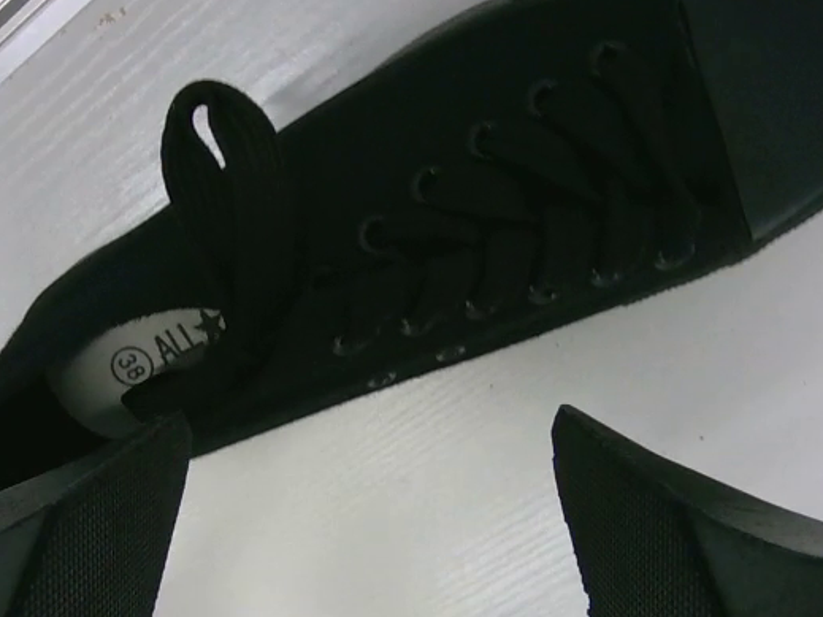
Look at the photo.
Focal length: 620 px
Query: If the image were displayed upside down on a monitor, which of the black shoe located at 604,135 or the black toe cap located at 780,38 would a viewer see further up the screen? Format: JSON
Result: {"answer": "the black shoe"}
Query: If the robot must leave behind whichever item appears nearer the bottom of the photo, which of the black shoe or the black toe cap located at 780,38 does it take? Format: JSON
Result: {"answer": "the black toe cap"}
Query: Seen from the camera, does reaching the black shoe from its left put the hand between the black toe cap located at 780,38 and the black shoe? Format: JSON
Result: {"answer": "no"}
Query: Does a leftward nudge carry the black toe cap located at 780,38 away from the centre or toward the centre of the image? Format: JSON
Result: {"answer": "toward the centre"}
